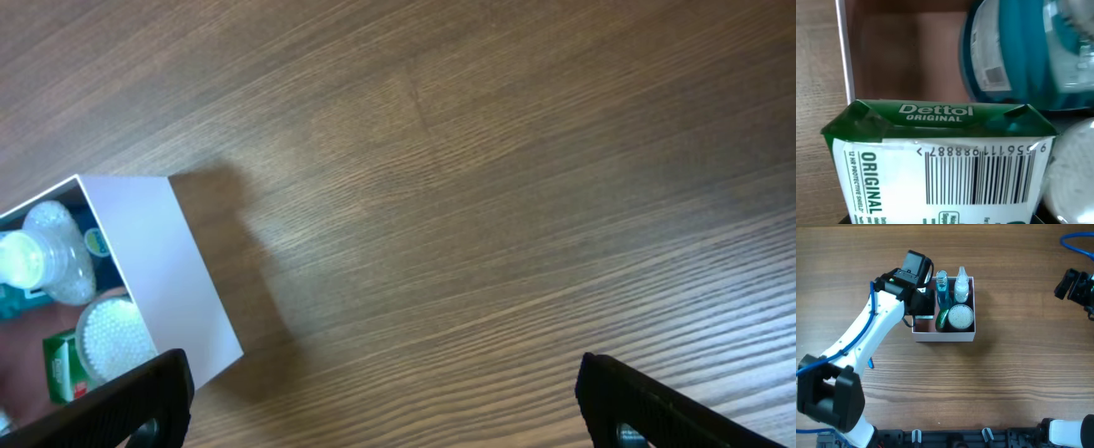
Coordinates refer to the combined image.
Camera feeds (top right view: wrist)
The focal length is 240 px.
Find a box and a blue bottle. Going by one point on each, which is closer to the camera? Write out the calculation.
Box: at (939, 183), depth: about 5.7 cm
Blue bottle: at (1024, 57), depth: about 11.2 cm
Comparison: 5.7 < 11.2
Answer: box
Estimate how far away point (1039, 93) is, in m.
0.116
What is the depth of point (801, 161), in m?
0.203
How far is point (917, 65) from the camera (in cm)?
20.6
